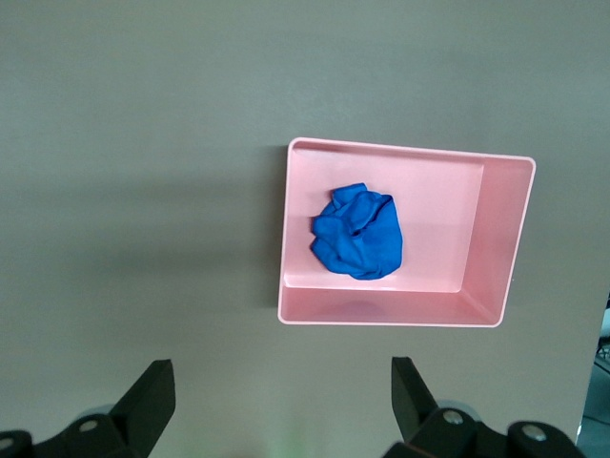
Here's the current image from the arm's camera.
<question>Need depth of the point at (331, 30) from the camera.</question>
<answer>around 49.7 cm</answer>
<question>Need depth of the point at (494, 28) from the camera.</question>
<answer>around 51.7 cm</answer>
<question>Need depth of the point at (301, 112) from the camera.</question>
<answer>around 52.0 cm</answer>
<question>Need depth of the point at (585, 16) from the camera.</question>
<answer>around 52.6 cm</answer>
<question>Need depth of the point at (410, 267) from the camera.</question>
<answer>around 59.8 cm</answer>
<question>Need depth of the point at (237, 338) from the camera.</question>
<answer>around 59.8 cm</answer>
